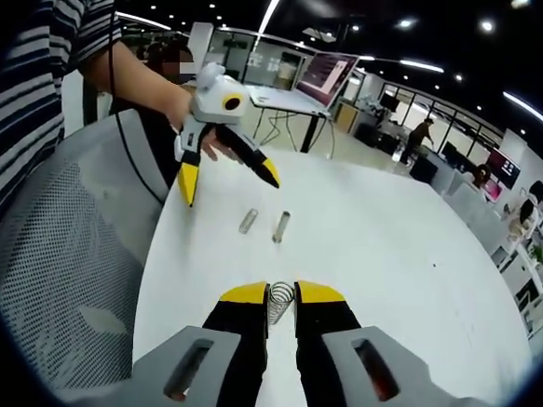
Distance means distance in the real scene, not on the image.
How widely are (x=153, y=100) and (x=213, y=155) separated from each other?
147 millimetres

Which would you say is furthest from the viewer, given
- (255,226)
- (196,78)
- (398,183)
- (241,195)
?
(398,183)

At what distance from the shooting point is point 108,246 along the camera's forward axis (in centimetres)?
19.1

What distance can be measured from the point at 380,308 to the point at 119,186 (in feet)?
1.446

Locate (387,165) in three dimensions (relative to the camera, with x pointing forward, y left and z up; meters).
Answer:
(3.455, -2.355, 0.763)

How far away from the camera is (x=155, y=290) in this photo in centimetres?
19.9

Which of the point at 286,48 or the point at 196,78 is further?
the point at 286,48

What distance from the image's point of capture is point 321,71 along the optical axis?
2.157 ft

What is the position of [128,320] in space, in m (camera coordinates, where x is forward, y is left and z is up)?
(0.174, 0.190, -0.156)

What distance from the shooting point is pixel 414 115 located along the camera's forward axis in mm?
3989

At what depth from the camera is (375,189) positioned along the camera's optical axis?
601 mm

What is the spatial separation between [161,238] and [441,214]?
96.5 centimetres

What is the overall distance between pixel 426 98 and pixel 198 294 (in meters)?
6.171

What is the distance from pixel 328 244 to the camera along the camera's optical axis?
0.344m

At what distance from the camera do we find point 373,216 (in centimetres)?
45.7

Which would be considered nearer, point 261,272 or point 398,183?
point 261,272

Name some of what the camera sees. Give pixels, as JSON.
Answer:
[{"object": "held spring", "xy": [281, 303]}]

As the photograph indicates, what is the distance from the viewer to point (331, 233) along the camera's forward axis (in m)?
0.370
